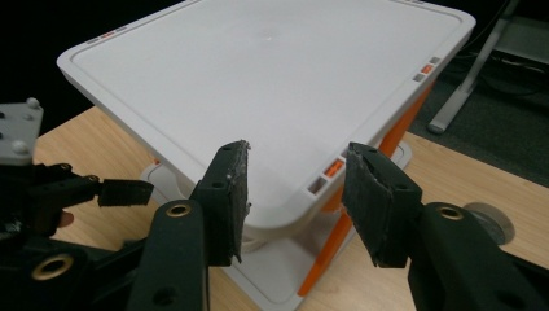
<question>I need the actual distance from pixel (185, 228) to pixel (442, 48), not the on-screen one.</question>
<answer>215 millimeters</answer>
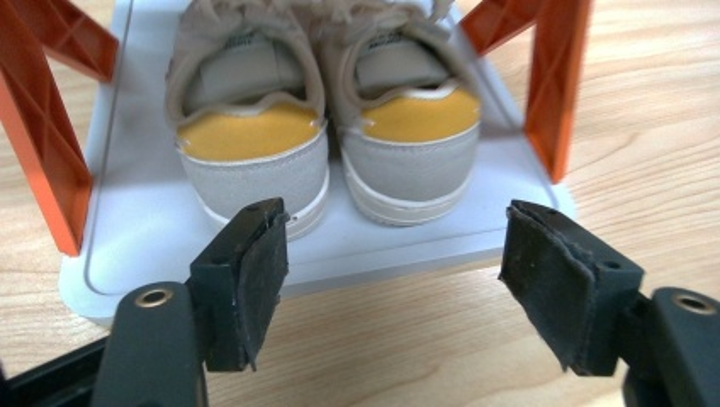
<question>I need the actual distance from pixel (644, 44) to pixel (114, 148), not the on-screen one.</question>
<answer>385 millimeters</answer>
